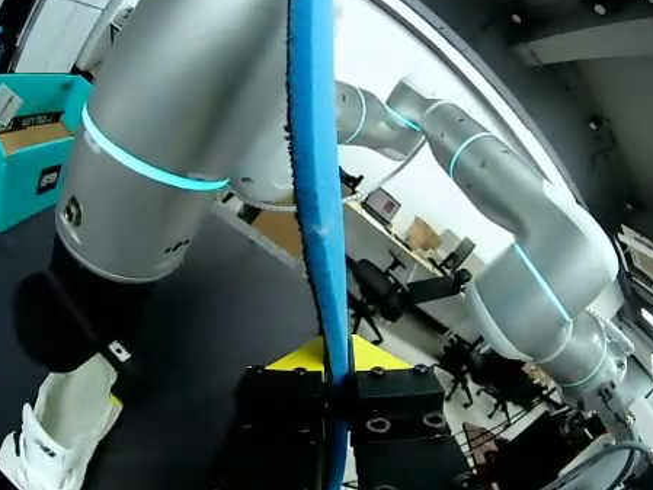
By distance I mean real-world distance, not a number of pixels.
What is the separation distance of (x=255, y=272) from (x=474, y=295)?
2.052 ft

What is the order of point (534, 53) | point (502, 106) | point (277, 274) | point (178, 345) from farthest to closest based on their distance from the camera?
point (502, 106), point (534, 53), point (277, 274), point (178, 345)

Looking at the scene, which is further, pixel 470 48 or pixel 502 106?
pixel 502 106

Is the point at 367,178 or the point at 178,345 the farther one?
the point at 367,178

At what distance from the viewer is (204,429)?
376 mm

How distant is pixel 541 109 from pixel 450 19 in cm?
138.0

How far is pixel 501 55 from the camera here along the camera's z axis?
7.471 feet

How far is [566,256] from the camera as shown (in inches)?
9.63

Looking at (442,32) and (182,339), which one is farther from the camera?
(442,32)

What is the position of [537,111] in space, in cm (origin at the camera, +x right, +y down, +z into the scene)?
(224.7, -139.0, 247.9)

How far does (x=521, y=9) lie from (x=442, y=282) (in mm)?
2798

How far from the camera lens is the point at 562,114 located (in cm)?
243.6

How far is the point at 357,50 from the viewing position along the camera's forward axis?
8.720 feet

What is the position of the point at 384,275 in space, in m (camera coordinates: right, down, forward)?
(0.501, 0.268, 2.622)

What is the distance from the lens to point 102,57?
7.336 feet

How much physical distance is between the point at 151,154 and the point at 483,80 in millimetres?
3192

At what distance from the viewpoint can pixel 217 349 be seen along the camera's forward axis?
527 mm

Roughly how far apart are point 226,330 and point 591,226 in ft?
2.043

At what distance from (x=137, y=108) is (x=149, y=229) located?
58 millimetres

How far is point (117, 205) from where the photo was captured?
116 millimetres

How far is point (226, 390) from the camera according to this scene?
18.36 inches

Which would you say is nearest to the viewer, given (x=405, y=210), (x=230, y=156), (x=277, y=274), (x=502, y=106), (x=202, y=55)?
(x=202, y=55)

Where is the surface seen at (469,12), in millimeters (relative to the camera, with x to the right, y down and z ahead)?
(1379, -2253, 2116)
